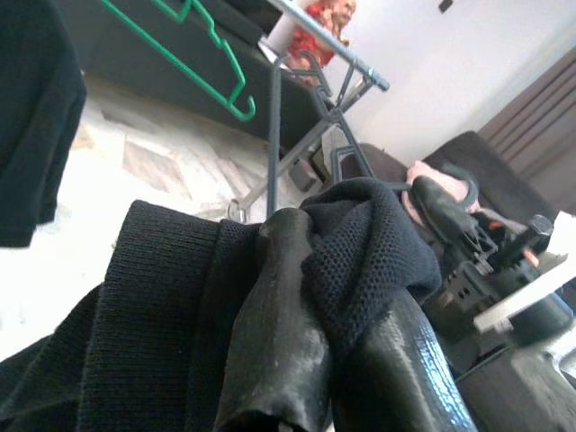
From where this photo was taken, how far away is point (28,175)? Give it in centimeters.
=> The range from the camera to point (28,175) is 40.3 centimeters.
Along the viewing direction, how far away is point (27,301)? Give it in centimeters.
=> The range from the camera to point (27,301) is 80.1 centimeters.
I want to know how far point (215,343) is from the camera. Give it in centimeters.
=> Along the camera's viewing axis, point (215,343) is 8.6 centimeters out.
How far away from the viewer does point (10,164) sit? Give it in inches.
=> In this image, the depth of point (10,164) is roughly 15.5 inches.
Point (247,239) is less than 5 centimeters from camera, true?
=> No
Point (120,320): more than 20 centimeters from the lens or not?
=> No
